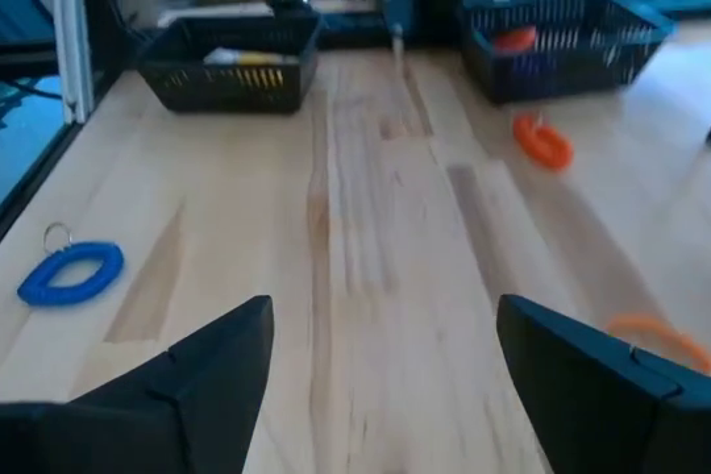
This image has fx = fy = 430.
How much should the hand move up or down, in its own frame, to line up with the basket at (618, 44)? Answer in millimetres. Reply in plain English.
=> For the arm to point straight at the basket at (618, 44), its up/down shift in the gripper's own frame is 81 millimetres up.
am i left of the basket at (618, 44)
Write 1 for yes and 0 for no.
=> 1
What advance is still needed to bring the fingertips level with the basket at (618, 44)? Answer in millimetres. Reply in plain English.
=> Along the tool axis, the basket at (618, 44) sits beyond the tool tip by 276 millimetres.
